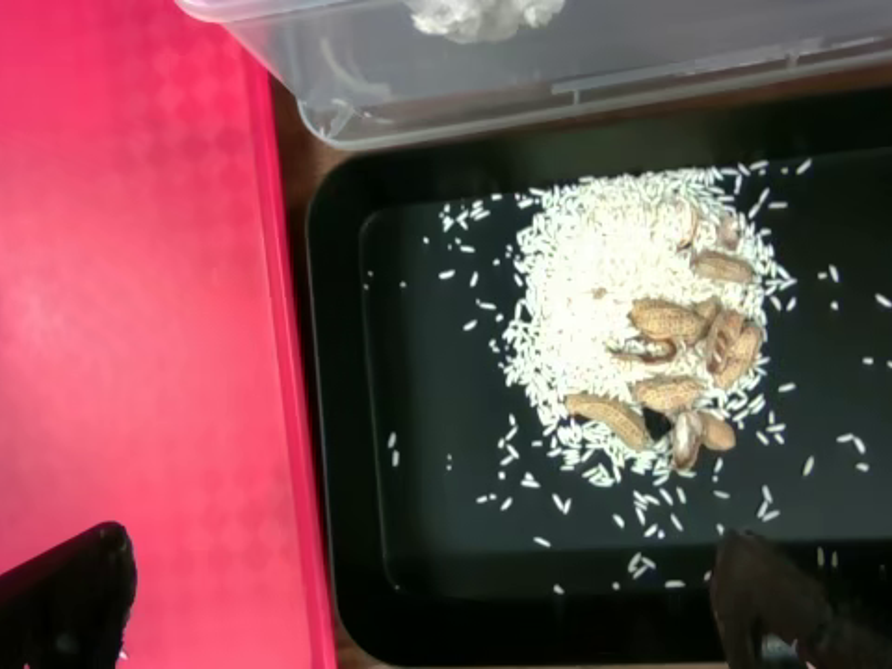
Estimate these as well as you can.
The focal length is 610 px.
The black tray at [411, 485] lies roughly 0.159 metres from the fingertips.
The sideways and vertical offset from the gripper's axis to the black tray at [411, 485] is 0.005 metres to the left and 0.091 metres down.
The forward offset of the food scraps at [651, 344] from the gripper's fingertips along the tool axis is 0.139 metres.
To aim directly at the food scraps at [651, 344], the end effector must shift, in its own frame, down.
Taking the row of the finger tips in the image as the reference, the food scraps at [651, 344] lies above it.
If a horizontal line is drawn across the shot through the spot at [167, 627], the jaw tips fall above it.
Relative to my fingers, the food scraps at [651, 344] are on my right.
